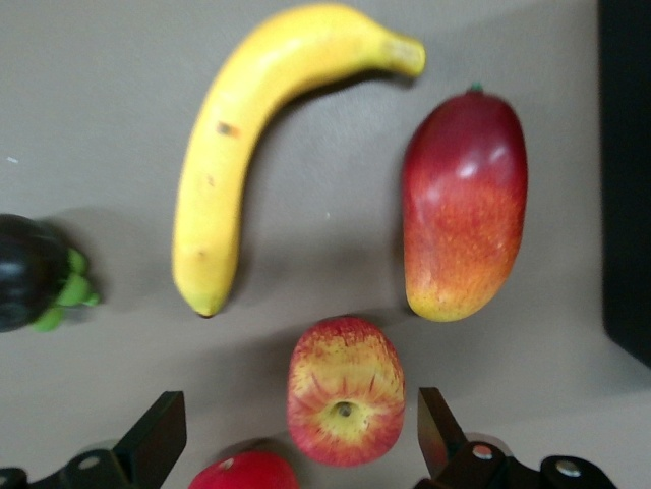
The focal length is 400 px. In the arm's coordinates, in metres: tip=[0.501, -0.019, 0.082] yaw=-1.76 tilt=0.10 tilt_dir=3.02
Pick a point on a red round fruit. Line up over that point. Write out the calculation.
Red round fruit: pixel (245, 473)
Where the gripper would land: (308, 354)
Gap right in the image ≈ -0.039 m
Gap up in the image ≈ -0.079 m
Image right, in the arm's axes = (cos(yaw), sin(yaw)) = (cos(-1.76), sin(-1.76)) = (-0.188, -0.982)
Image up, in the arm's axes = (-sin(yaw), cos(yaw)) = (0.982, -0.188)
Move = gap right × image right + gap up × image up = -0.039 × (-0.188, -0.982) + (-0.079) × (0.982, -0.188) = (-0.070, 0.053) m
Goal = tip + move = (0.501, -0.019) + (-0.070, 0.053) = (0.431, 0.034) m
Distance to move = √((-0.070)² + 0.053²) = 0.088 m
Lined up before moving (within 0.02 m)? 0.088 ≥ 0.02, so no
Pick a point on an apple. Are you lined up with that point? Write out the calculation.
Apple: pixel (345, 391)
Where the gripper would land: (308, 354)
Gap right in the image ≈ 0.018 m
Gap up in the image ≈ -0.014 m
Image right, in the arm's axes = (cos(yaw), sin(yaw)) = (cos(-1.76), sin(-1.76)) = (-0.188, -0.982)
Image up, in the arm's axes = (-sin(yaw), cos(yaw)) = (0.982, -0.188)
Move = gap right × image right + gap up × image up = 0.018 × (-0.188, -0.982) + (-0.014) × (0.982, -0.188) = (-0.017, -0.015) m
Goal = tip + move = (0.501, -0.019) + (-0.017, -0.015) = (0.484, -0.034) m
Distance to move = √((-0.017)² + (-0.015)²) = 0.023 m
Lined up (within 0.02 m)? 0.023 ≥ 0.02, so no
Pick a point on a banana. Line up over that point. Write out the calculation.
Banana: pixel (238, 153)
Where the gripper would land: (308, 354)
Gap right in the image ≈ -0.033 m
Gap up in the image ≈ 0.102 m
Image right, in the arm's axes = (cos(yaw), sin(yaw)) = (cos(-1.76), sin(-1.76)) = (-0.188, -0.982)
Image up, in the arm's axes = (-sin(yaw), cos(yaw)) = (0.982, -0.188)
Move = gap right × image right + gap up × image up = -0.033 × (-0.188, -0.982) + 0.102 × (0.982, -0.188) = (0.106, 0.013) m
Goal = tip + move = (0.501, -0.019) + (0.106, 0.013) = (0.607, -0.006) m
Distance to move = √(0.106² + 0.013²) = 0.107 m
Lined up before moving (within 0.02 m)? 0.107 ≥ 0.02, so no
